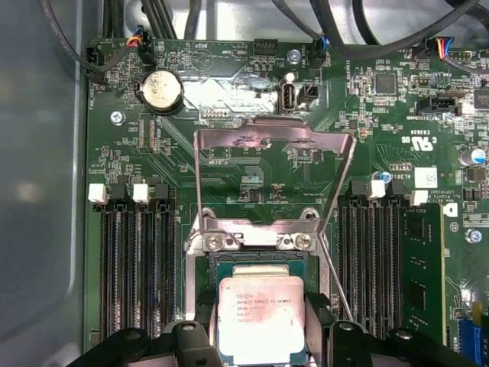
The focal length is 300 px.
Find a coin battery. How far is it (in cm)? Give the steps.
Location: (160, 89)
Endpoints: (144, 76), (181, 107)
Apparent span = sqrt((181 - 144)^2 + (107 - 76)^2) = 48 px
True span ≈ 2.4 cm
Distance = focal length * true span / apparent span = 300 * 2.4 / 48 = 15.0 cm
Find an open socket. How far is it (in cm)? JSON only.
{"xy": [238, 256], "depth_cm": 15.6}
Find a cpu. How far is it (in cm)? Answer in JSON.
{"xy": [259, 321], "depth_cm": 15.0}
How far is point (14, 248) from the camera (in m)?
0.109
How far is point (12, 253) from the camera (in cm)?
10.8
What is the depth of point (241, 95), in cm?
16.5
